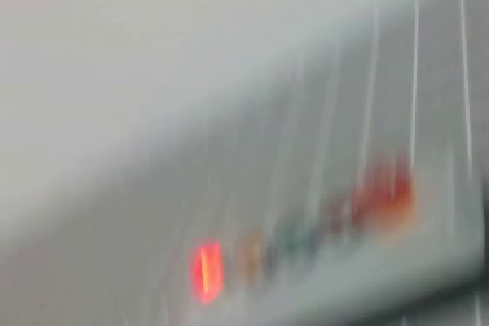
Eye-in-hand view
What is the length of the glowing button located at <206, 269> at its widest or tallest, whichever is longer? No need to be exact.
~41 millimeters

Estimate the camera's range to the glowing button located at <206, 269>. No need to be exact.
~487 millimeters

What's the camera's distance to the box located at <365, 285>? No need to be exact.
~436 millimeters

